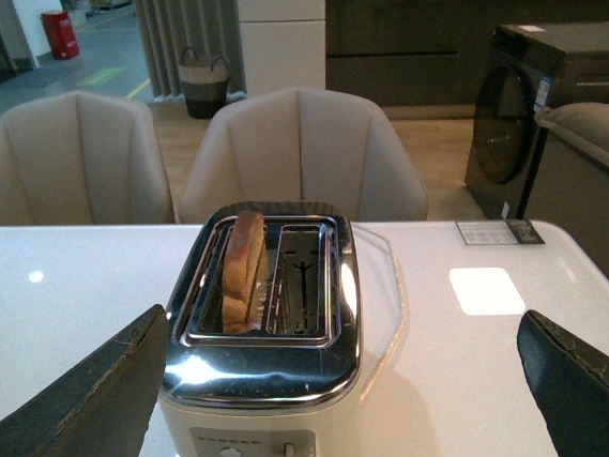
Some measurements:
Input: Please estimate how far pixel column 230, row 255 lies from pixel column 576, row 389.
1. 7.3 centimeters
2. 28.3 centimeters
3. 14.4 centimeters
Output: 2
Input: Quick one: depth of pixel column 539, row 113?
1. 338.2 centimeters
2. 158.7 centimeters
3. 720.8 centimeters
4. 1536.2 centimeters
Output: 2
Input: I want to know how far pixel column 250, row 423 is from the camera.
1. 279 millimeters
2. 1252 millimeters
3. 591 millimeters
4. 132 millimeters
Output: 1
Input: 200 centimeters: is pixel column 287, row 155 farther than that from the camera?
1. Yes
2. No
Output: 2
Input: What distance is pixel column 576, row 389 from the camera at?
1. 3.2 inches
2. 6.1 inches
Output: 1
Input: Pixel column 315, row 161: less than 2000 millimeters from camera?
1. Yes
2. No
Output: 1
